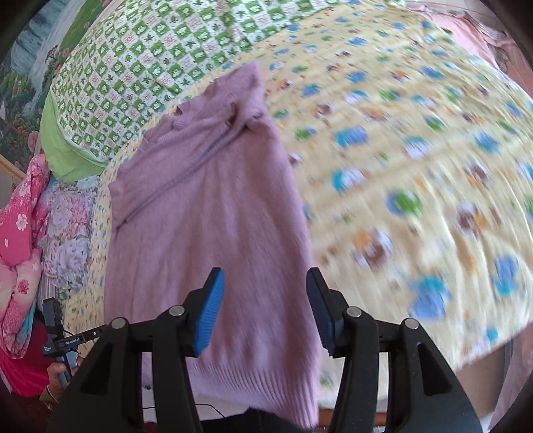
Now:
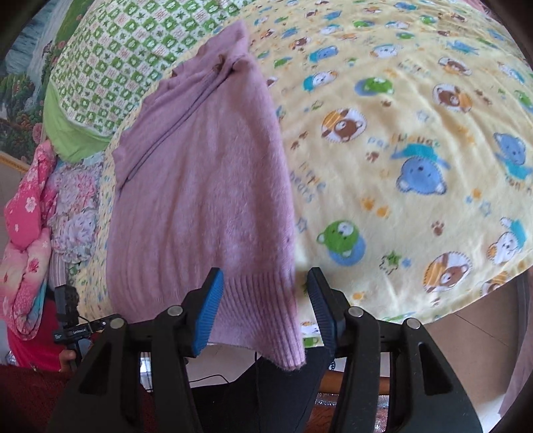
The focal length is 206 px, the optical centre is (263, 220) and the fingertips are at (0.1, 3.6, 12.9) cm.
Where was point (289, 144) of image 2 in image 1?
[320, 257]
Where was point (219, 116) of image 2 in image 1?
[235, 188]
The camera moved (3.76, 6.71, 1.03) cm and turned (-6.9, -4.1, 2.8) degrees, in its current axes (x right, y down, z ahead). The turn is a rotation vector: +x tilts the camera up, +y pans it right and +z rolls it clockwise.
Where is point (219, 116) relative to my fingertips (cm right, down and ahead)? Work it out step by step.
In image 1: (235, 188)
Lens distortion: too large to triangulate
Depth by eye ≈ 23.3 cm
Right of the camera ≈ -5.7 cm
Down from the camera ≈ -13.2 cm
Offset = (right, down, depth) − fingertips = (-5.7, -13.2, 23.3) − (0.1, 3.6, 12.9) = (-5.8, -16.8, 10.4) cm
Between the fingers? no
